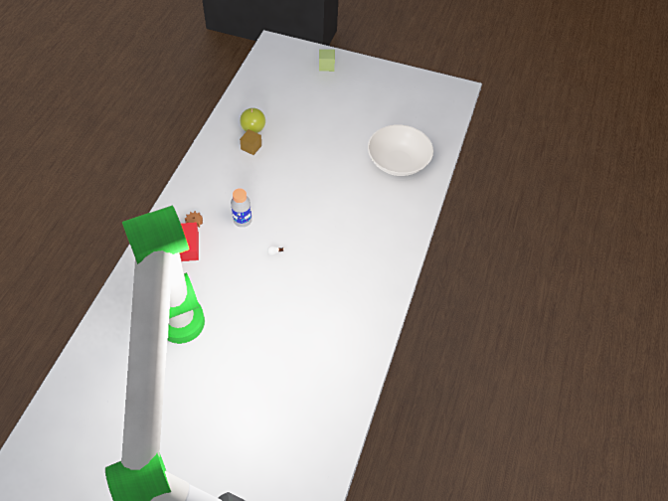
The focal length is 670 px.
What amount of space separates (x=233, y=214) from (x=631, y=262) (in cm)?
164.1

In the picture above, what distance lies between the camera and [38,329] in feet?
7.314

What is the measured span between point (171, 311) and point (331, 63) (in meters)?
0.859

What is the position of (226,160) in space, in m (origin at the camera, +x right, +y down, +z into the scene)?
(-0.261, -0.218, 1.606)

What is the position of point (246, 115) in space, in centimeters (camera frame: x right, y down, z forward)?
(-21.4, -32.7, 161.4)

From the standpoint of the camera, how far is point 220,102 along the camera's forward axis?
1.714 m

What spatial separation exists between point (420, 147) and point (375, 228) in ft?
0.833

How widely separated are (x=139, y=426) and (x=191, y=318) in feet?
1.249

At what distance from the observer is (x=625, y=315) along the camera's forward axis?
92.64 inches

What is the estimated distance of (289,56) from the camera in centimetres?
182.1

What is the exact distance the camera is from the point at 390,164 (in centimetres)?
161.2

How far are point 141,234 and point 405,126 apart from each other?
85.2cm

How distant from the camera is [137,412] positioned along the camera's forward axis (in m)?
0.960

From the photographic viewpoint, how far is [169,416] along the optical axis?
4.102 feet

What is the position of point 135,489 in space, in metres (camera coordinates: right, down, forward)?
(-0.285, 0.344, 0.948)

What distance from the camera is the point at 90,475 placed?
118.3cm

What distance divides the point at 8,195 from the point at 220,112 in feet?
4.264

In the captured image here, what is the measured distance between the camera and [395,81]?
1.779 meters
